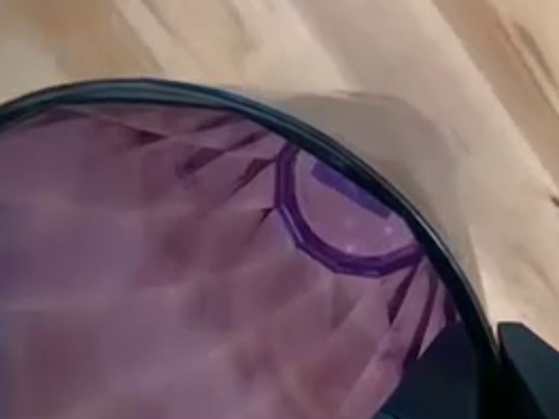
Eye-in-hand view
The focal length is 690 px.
Measure how far the surface at (398, 11) and the surface at (475, 152) are from each other. A rough figure will do. Use a full sentence.
Answer: As the crow flies, the surface at (398, 11) to the surface at (475, 152) is 61 millimetres.
How far back from the lens is the surface at (298, 86)? A rough figure will do. Use a full sentence.
Answer: Relative to the camera, the surface at (298, 86) sits at a depth of 274 millimetres.
What's the 3D distance the surface at (413, 396) to the surface at (377, 75)? A rough figure will do. Use a full sentence.
Answer: The real-world distance between the surface at (413, 396) and the surface at (377, 75) is approximately 204 millimetres.
